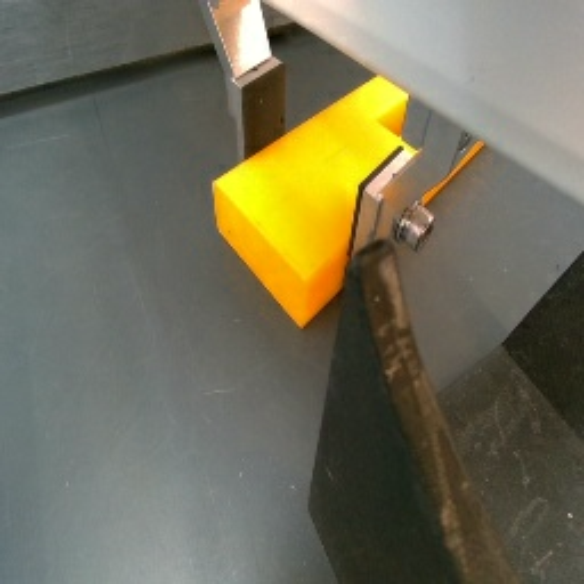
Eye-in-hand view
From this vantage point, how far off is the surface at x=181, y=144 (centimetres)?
Close to 18.5 centimetres.
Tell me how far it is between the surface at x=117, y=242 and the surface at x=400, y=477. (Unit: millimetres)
Roughly 139 millimetres in a straight line.
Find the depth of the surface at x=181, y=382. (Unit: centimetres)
Depth: 11.8 centimetres.
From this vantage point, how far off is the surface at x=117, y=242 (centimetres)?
Close to 14.9 centimetres.
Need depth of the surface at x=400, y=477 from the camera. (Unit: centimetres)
Somewhere near 4.6 centimetres.
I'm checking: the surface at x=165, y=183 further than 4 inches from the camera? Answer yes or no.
Yes.
